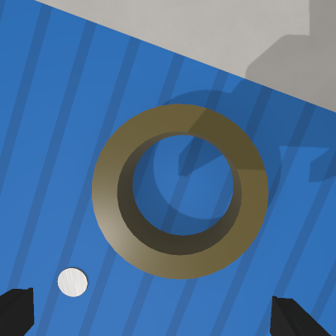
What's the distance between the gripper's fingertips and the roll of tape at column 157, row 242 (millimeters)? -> 106 millimeters
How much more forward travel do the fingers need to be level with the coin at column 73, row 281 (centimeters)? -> 13.9 centimeters
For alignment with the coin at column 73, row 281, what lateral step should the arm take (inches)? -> Left 3.0 inches
